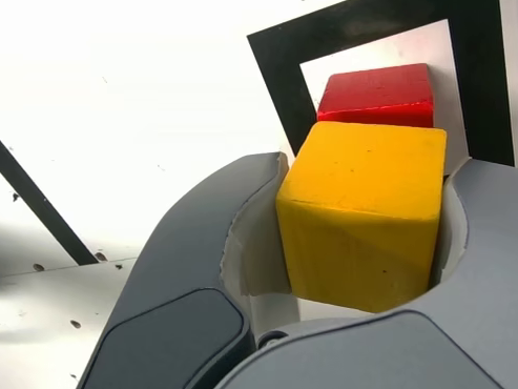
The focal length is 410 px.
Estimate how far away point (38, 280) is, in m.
0.321
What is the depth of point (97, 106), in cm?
21.3
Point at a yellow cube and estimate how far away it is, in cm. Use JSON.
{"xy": [363, 215], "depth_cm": 9.6}
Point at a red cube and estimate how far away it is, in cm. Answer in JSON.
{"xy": [376, 97], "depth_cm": 14.9}
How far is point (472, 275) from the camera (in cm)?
6.8
